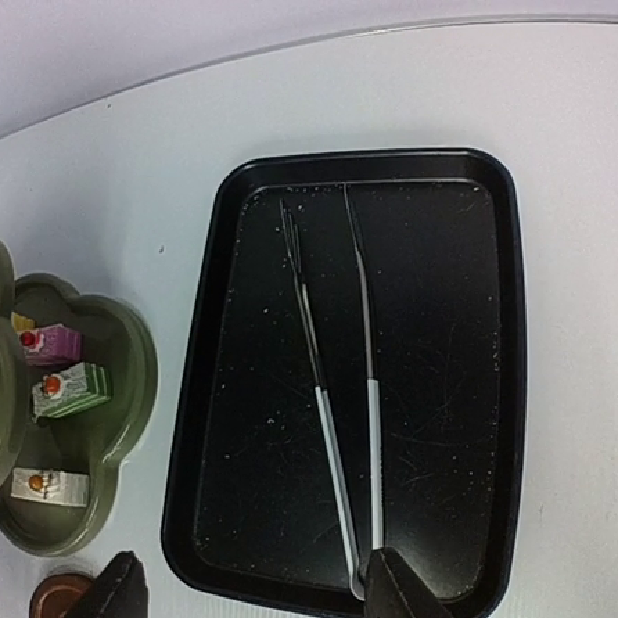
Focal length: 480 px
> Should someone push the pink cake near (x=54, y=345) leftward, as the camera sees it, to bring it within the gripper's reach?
No.
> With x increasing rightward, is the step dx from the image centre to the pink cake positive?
No.
